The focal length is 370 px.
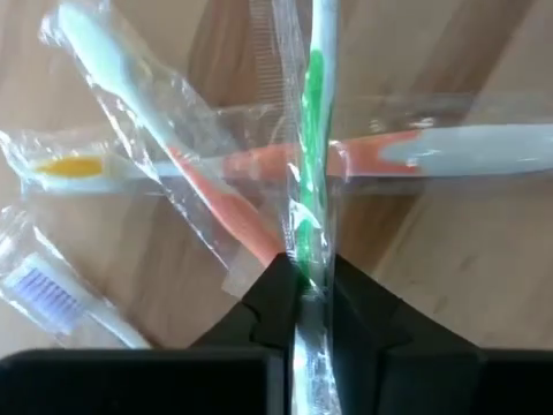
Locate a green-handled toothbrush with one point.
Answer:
[310,137]

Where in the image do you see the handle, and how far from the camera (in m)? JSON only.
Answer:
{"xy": [304, 268], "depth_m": 0.096}

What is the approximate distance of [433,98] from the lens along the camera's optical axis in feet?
0.364

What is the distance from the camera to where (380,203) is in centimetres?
11.9

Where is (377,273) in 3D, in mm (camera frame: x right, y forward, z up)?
(33, 122, -22)

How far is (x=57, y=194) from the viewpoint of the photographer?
0.134m

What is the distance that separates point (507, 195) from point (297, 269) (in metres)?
0.069

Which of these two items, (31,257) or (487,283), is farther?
(31,257)

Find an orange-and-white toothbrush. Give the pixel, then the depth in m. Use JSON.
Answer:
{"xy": [475, 150], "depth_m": 0.108}

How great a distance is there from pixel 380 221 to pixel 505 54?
59 millimetres

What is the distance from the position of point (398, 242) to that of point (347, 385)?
57mm

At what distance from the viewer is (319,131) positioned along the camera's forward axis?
106 mm

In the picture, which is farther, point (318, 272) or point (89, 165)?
point (89, 165)

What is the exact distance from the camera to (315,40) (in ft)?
0.353

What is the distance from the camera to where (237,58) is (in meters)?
0.120

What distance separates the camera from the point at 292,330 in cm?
6.8

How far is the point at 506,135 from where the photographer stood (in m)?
0.107

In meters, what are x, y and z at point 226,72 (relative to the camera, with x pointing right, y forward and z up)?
(-0.016, 0.121, 0.044)
